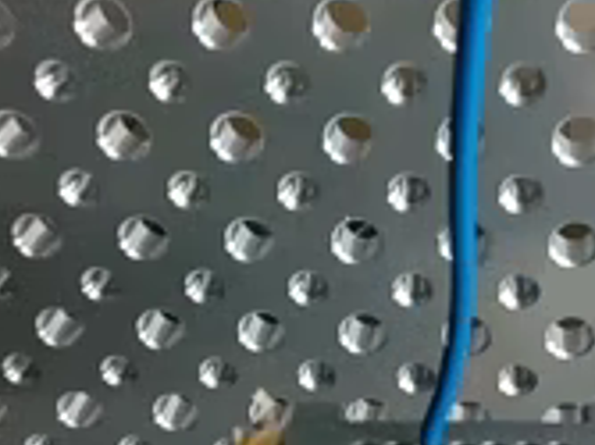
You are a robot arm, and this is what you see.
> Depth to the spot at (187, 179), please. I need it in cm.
20.1 cm.
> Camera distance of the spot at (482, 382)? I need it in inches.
8.2 in.
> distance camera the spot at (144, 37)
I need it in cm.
18.9 cm.
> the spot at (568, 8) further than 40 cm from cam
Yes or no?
No.
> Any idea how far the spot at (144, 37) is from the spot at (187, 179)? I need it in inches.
1.1 in.
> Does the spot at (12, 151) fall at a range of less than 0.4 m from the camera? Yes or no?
Yes.
